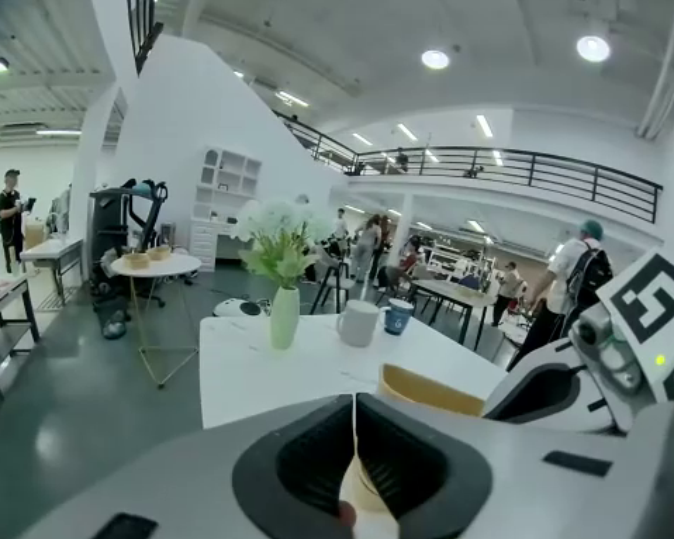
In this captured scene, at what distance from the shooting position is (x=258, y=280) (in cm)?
315.3

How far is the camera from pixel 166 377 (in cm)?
99.6

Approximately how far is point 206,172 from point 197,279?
161.4 cm

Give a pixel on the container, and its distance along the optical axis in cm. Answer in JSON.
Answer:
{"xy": [434, 390], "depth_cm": 23.1}

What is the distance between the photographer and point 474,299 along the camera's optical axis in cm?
170.7

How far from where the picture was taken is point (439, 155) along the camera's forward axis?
438.2 centimetres

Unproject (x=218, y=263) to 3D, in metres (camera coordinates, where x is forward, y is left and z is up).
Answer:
(3.449, 2.042, 0.126)

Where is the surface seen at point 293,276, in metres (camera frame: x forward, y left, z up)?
(0.384, 0.080, -0.012)

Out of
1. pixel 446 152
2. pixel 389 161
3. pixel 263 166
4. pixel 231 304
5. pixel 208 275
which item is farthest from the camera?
pixel 389 161

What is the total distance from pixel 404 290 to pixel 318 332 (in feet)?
8.990

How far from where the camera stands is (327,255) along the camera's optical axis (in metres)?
2.411

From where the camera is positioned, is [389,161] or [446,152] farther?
[389,161]

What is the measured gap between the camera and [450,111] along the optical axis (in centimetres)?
388.1

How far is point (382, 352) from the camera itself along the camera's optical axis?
1.558ft

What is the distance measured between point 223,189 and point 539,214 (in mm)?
5392

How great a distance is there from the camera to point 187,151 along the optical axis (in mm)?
2560

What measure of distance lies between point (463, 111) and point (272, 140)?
4084mm

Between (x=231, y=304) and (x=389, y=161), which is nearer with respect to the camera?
(x=231, y=304)
